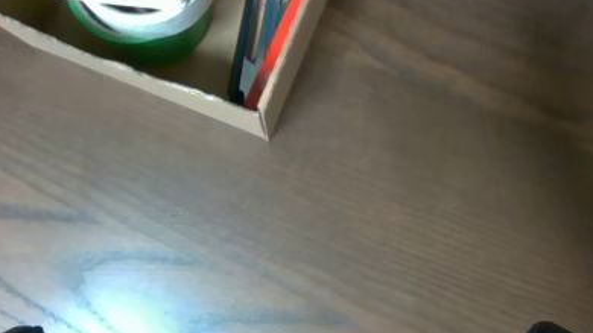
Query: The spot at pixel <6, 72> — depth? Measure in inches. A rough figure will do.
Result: The depth is 14 inches.
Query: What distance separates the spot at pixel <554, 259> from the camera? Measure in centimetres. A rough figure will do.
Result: Somewhere near 36 centimetres.
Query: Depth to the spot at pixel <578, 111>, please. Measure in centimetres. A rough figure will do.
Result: Its depth is about 37 centimetres.
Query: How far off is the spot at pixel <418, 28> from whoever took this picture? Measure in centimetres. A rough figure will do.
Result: It's 37 centimetres away.
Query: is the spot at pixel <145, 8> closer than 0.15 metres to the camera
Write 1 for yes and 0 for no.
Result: 0
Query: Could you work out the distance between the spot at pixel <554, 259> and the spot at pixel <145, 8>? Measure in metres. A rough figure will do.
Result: approx 0.33 metres
